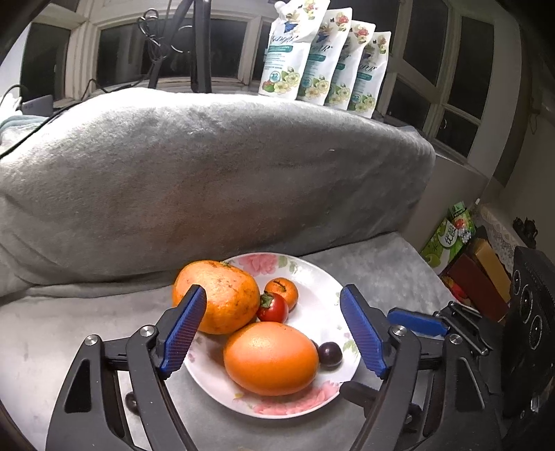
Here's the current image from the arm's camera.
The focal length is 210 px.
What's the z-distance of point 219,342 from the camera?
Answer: I'd say 18.2 cm.
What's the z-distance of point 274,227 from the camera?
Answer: I'd say 24.0 cm.
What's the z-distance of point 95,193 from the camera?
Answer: I'd say 12.2 cm.
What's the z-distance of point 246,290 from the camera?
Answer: I'd say 15.4 cm.
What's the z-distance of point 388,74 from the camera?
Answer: I'd say 91.1 cm.
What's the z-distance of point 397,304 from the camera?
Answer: I'd say 25.4 cm.
